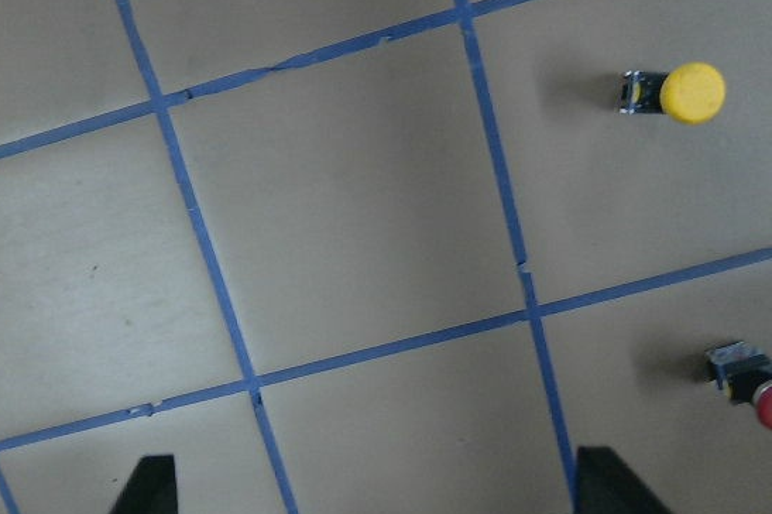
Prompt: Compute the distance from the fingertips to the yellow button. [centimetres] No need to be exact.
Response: 36cm

